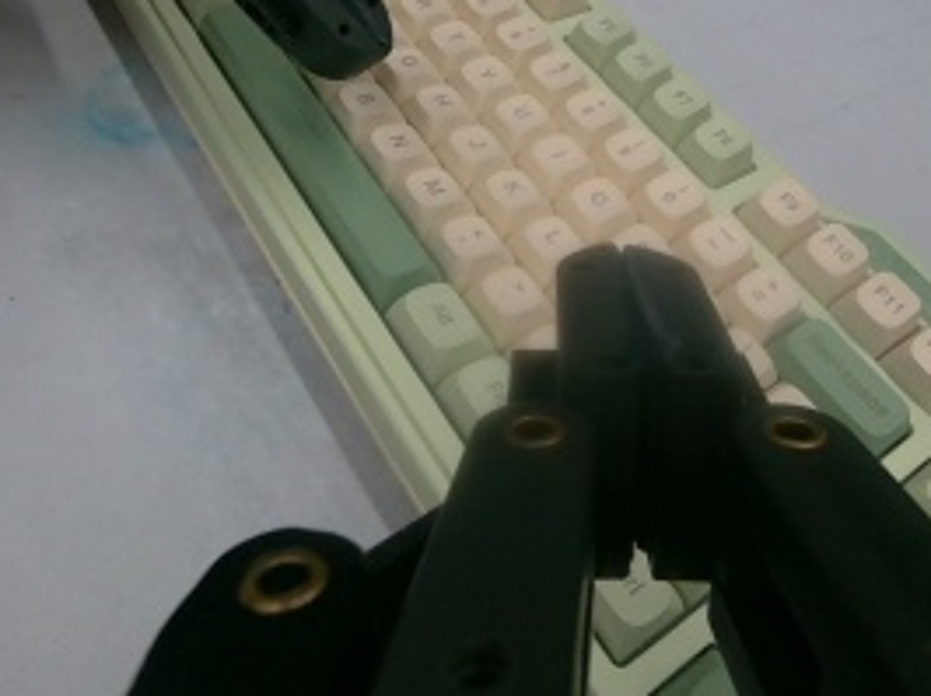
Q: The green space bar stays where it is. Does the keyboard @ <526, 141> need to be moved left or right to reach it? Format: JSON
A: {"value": "left"}
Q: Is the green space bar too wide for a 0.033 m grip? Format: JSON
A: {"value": false}
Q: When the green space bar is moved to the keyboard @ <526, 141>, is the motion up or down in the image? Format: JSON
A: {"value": "up"}
